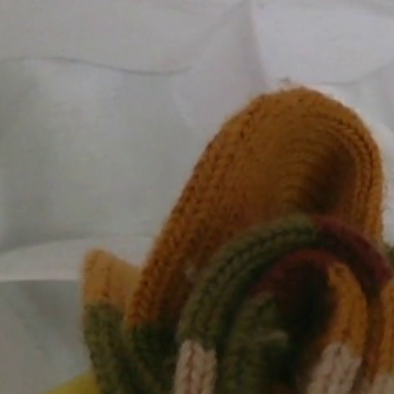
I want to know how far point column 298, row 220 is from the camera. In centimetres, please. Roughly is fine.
7 cm
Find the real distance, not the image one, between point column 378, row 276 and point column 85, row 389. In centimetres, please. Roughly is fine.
4 cm
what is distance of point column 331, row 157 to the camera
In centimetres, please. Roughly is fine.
9 cm
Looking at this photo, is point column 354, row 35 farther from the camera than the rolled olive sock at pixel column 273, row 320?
yes
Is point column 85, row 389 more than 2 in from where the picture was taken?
yes
